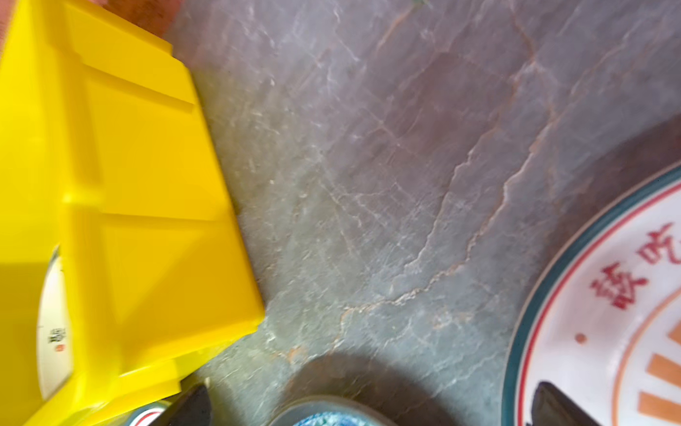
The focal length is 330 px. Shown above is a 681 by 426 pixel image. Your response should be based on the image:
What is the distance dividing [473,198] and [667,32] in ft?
0.27

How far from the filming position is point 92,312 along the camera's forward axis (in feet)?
0.45

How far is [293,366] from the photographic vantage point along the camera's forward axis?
19.8cm

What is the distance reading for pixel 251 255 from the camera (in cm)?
22.7

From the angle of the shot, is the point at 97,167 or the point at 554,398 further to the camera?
the point at 97,167

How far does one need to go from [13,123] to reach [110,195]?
196 mm

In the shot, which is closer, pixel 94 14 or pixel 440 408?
pixel 440 408

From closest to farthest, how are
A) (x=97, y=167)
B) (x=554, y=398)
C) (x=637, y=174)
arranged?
1. (x=554, y=398)
2. (x=637, y=174)
3. (x=97, y=167)

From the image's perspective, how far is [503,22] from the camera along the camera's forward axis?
13.6cm

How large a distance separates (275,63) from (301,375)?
0.18 metres

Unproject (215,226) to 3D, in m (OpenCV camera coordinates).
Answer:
(-0.079, 0.008, 0.217)

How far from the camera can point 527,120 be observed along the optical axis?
0.420ft

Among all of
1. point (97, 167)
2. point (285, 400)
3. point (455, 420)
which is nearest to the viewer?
point (455, 420)

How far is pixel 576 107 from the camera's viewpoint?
118mm

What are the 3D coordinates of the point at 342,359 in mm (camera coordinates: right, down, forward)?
(2, 74, 176)

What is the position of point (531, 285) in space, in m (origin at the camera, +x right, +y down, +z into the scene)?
(0.075, 0.027, 0.123)

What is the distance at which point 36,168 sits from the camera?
324mm

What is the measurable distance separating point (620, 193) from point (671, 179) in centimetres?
1.9

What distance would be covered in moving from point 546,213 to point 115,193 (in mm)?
194

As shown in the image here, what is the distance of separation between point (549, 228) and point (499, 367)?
0.06 m

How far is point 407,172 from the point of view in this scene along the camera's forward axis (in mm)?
160

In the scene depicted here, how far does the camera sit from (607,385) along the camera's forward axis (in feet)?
0.34

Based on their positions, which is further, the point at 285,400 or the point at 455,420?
the point at 285,400
